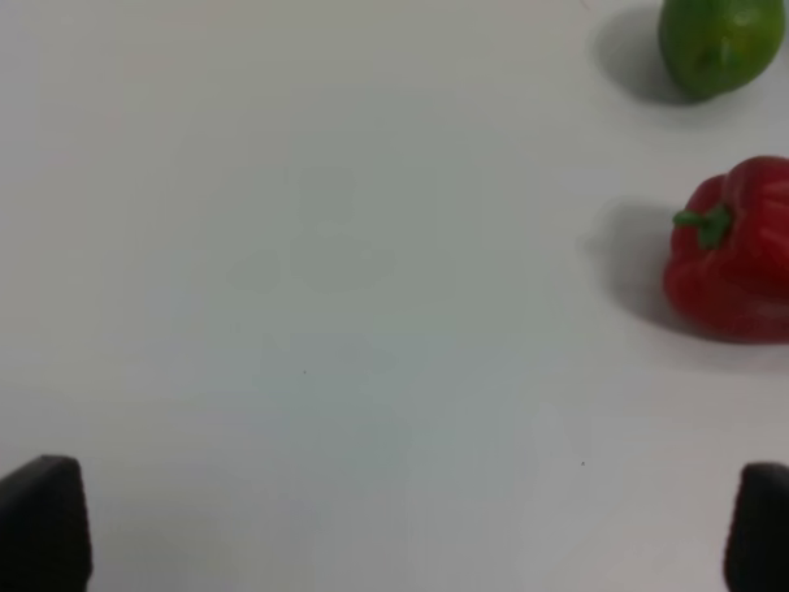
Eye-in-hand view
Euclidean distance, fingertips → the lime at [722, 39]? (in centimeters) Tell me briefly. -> roughly 38.3 cm
